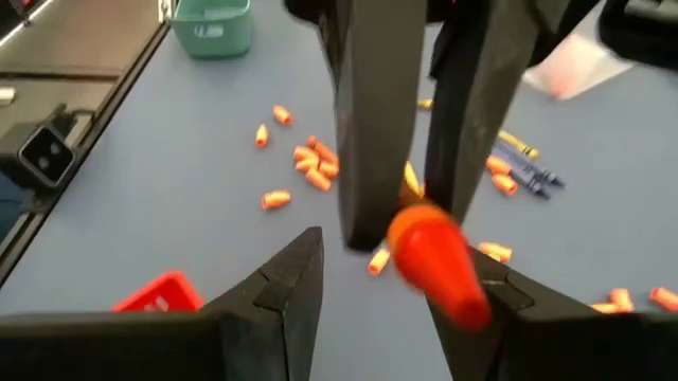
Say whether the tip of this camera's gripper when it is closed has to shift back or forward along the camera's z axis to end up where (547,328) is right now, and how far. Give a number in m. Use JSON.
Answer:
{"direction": "back", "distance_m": 0.057}

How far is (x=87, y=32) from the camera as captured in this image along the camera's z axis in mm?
2138

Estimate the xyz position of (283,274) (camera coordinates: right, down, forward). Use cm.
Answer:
(-1.2, 1.8, 7.3)

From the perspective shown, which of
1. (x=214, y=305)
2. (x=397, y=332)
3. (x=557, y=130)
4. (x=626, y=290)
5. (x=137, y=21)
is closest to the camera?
(x=214, y=305)

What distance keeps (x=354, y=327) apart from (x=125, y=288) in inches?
7.07

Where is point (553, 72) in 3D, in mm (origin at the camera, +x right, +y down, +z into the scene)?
(259, -141, 410)

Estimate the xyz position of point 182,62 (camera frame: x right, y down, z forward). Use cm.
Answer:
(-21.0, -17.1, 46.0)

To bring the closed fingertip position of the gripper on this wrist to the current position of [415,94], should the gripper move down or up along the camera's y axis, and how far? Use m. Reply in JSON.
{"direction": "up", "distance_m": 0.032}

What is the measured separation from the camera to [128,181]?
0.331 metres

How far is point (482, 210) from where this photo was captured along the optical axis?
31.8cm

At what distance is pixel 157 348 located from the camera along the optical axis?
35mm

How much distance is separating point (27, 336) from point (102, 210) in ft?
1.092

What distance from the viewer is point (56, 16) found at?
2.252 m

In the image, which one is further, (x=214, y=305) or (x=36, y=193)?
(x=36, y=193)

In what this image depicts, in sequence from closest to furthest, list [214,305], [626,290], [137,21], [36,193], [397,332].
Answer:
[214,305]
[397,332]
[626,290]
[36,193]
[137,21]

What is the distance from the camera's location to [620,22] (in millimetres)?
104

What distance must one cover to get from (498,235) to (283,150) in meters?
0.222

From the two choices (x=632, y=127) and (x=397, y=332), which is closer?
(x=397, y=332)

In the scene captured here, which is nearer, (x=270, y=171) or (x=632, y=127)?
(x=270, y=171)

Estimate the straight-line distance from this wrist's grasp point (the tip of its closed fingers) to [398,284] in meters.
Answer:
0.176

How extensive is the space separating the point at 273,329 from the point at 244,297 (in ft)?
0.037

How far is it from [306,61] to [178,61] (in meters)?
0.173

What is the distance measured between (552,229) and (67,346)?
1.147 ft

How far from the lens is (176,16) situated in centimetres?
42.2

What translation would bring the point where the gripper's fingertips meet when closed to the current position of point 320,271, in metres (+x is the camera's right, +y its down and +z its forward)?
(-0.016, 0.006, -0.008)

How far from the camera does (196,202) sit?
31.8 cm

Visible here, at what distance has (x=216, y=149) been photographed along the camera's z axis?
1.181 feet
